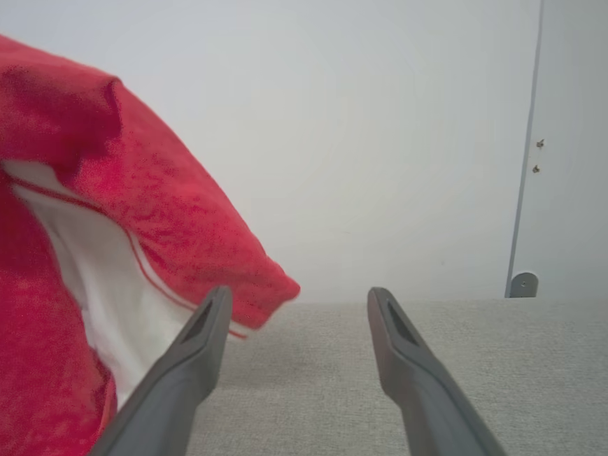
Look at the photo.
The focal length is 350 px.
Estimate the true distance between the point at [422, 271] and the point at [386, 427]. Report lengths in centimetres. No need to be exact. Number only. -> 36
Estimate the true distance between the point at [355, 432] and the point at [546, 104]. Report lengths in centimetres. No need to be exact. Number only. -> 46
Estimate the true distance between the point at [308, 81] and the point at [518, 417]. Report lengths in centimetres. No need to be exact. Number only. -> 42
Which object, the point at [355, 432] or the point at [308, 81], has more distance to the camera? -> point at [308, 81]
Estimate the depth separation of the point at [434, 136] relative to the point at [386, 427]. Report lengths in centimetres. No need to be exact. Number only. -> 25
